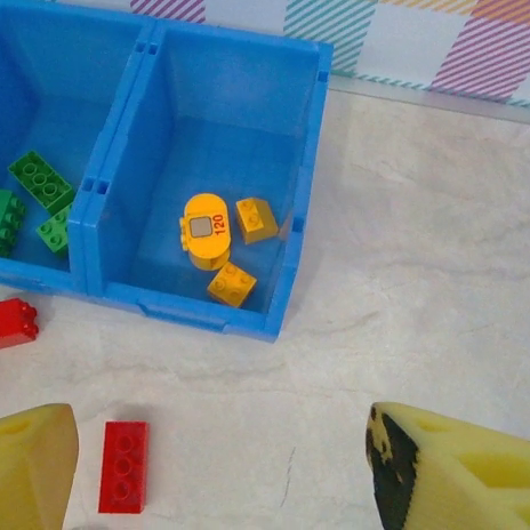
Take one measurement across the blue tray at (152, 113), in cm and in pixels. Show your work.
Physical size ~ 24.4 cm
Edges: (50, 291), (94, 9)
Size in the image = sqrt((94 - 50)**2 + (291 - 9)**2) = 285 px
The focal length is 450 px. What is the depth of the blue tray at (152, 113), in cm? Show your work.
Depth = focal length * physical size / size in the image = 450 * 24.4 / 285 = 38.5 cm
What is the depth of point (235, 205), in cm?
40.8
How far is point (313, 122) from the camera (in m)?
0.343
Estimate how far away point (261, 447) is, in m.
0.361
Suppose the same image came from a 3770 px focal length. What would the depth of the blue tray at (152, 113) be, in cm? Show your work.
Depth = focal length * physical size / size in the image = 3770 * 24.4 / 285 = 322.8 cm
